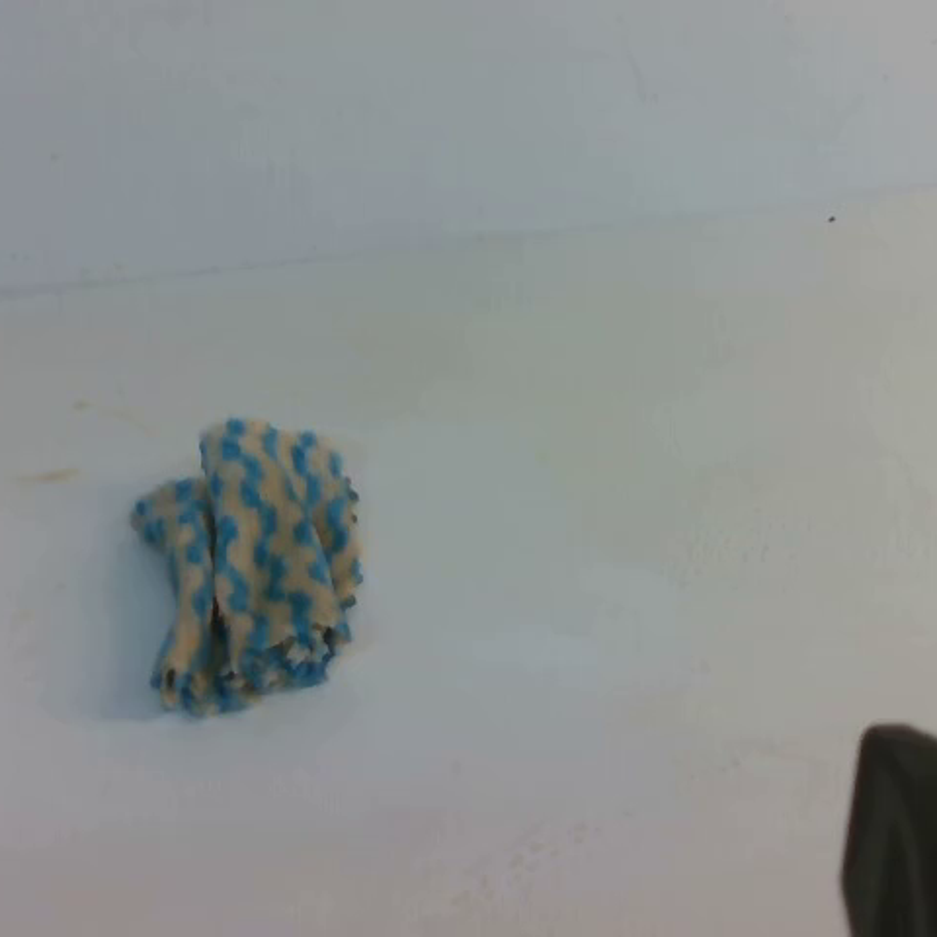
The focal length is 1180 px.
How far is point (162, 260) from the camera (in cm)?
60.4
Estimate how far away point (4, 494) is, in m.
0.47
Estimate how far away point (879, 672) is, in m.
0.38
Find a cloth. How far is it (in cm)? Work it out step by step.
Position in the image: (258, 537)
Opposite edges: (171, 572), (359, 550)
Size in pixels = sqrt((359 - 171)^2 + (572 - 550)^2) = 189 px
Actual size ≈ 6.4 cm
Distance = focal length * actual size / size in pixels = 1180 * 6.4 / 189 = 40.0 cm
